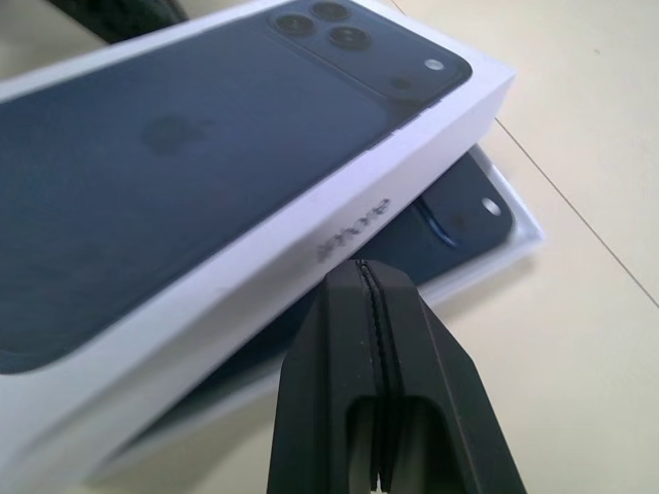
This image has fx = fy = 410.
dist point (397, 113) to point (241, 256) (inches): 2.6
straight-line distance point (58, 84) to point (118, 449) (inches): 4.0
point (58, 84) depth value (inches): 4.5
point (118, 449) depth (inches): 3.8
sensor-to-point (91, 386) distance (inches): 3.0
depth to point (241, 256) (inches): 3.5
distance camera to point (26, 329) (inches): 3.1
